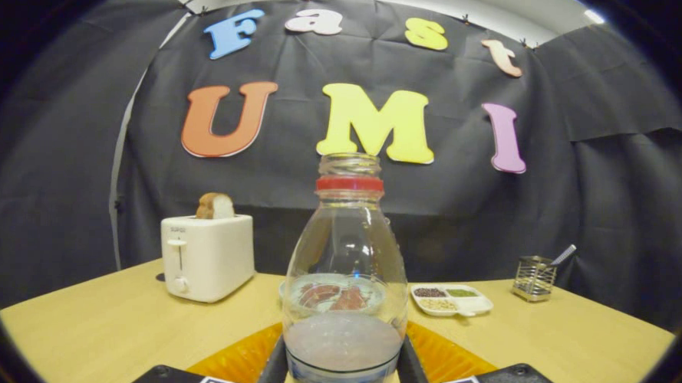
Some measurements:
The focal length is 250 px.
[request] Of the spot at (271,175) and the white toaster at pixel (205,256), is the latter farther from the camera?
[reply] no
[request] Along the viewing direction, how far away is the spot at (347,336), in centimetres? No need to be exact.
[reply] 8 cm
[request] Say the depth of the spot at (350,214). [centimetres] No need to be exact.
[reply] 10 cm
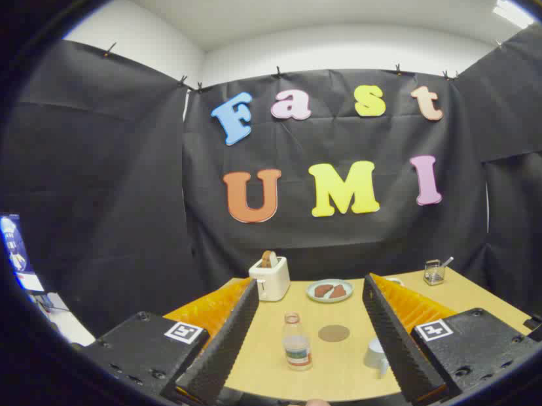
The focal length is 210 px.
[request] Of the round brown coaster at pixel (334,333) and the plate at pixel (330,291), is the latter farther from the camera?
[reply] yes
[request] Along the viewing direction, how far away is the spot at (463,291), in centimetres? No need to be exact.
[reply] 51 cm
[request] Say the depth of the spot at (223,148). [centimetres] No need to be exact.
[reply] 122 cm
